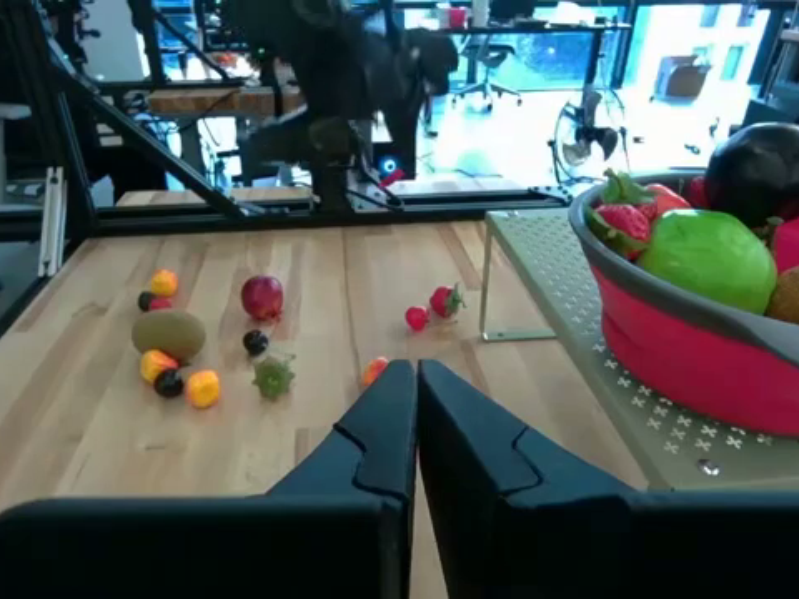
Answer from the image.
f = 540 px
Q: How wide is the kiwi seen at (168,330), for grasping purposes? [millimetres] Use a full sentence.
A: A gripper closing on the kiwi seen at (168,330) needs an opening of about 41 mm.
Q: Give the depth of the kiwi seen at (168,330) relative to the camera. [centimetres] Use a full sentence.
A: From where the picture was taken, the kiwi seen at (168,330) is about 51.1 cm away.
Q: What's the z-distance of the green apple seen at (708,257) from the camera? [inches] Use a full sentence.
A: The estimated depth of the green apple seen at (708,257) from the camera is 10.0 in.
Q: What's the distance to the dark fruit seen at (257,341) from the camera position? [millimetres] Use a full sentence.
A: The distance between the lens and the dark fruit seen at (257,341) is 532 mm.
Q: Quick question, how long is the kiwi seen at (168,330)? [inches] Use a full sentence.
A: Taking its longest dimension, the kiwi seen at (168,330) measures about 2.7 in.
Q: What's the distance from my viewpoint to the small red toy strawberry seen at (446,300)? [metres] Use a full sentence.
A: The small red toy strawberry seen at (446,300) lies at roughly 0.587 m from the camera.
